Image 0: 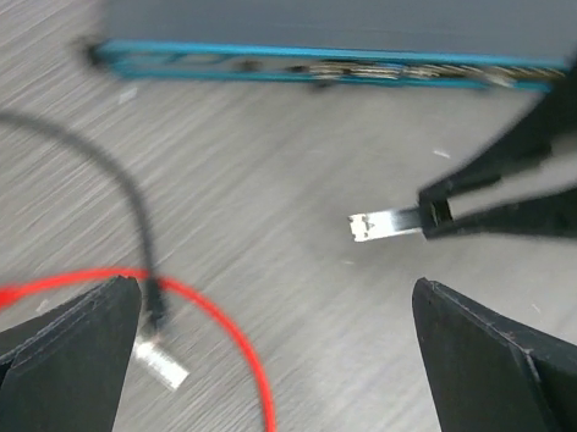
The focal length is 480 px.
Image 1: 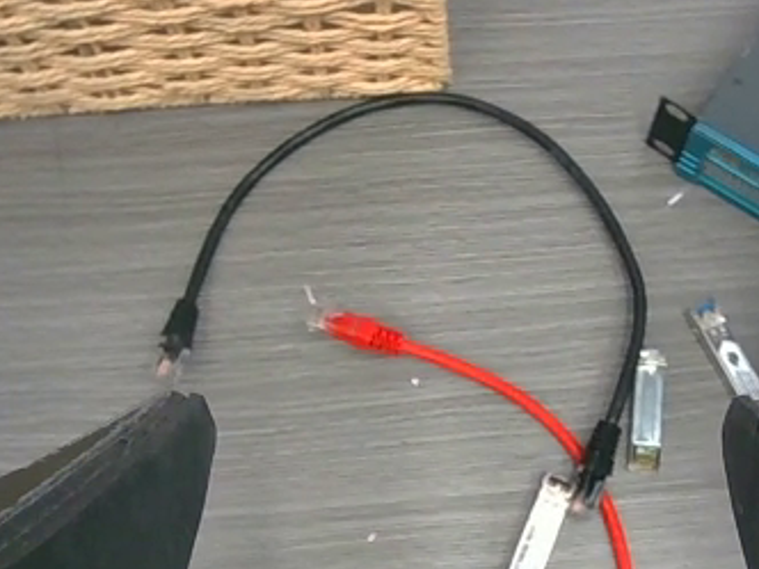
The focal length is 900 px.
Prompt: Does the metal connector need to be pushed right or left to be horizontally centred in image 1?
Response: left

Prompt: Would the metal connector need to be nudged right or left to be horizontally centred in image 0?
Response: left

